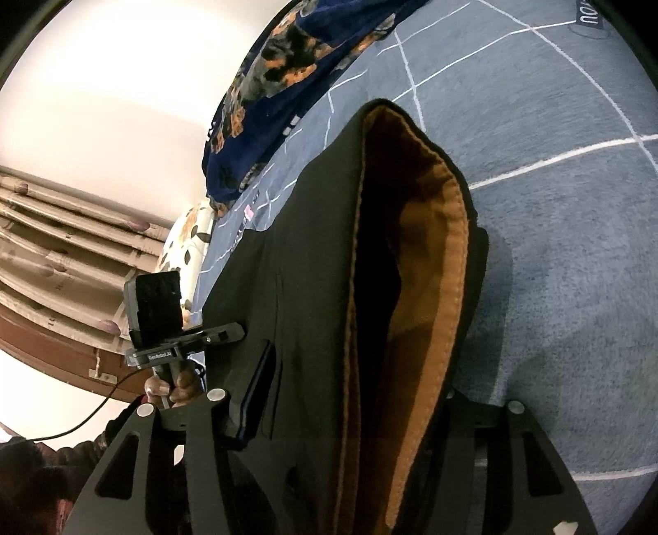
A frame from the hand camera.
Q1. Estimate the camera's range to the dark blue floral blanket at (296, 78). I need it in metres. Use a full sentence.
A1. The camera is separated from the dark blue floral blanket at (296, 78) by 0.303 metres.

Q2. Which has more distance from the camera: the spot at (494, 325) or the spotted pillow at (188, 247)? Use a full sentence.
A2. As for the spotted pillow at (188, 247) and the spot at (494, 325), the farther away is the spotted pillow at (188, 247).

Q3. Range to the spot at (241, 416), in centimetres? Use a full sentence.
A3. The spot at (241, 416) sits 7.0 centimetres from the camera.

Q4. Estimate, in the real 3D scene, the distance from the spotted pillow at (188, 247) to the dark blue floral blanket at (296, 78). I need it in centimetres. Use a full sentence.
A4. The Euclidean distance from the spotted pillow at (188, 247) to the dark blue floral blanket at (296, 78) measures 70.1 centimetres.

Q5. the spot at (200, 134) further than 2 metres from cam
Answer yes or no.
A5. no

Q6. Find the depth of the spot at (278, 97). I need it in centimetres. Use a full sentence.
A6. The distance between the lens and the spot at (278, 97) is 33.7 centimetres.

